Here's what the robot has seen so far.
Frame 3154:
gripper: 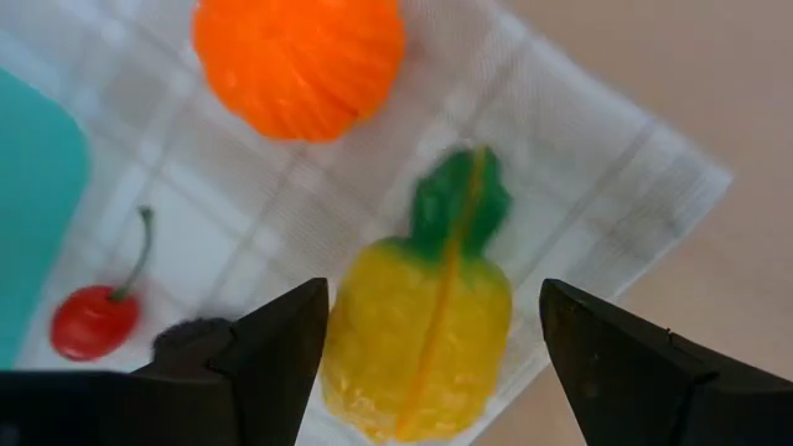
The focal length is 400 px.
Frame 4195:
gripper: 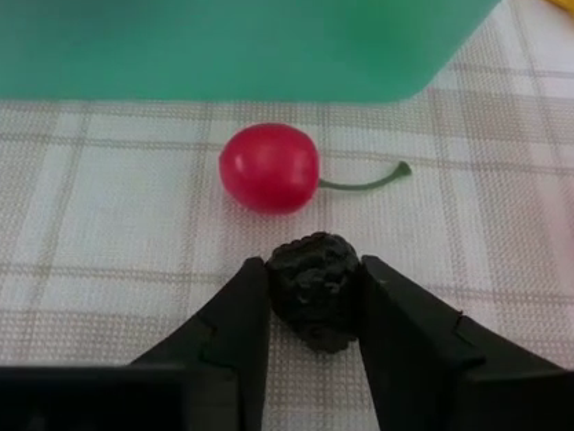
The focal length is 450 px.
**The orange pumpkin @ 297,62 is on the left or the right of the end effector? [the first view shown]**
Left

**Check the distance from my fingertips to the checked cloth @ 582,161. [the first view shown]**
About 6 cm

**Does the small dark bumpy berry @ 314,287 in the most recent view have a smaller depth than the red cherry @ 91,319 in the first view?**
Yes

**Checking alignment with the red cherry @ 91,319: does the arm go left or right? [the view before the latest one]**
Left

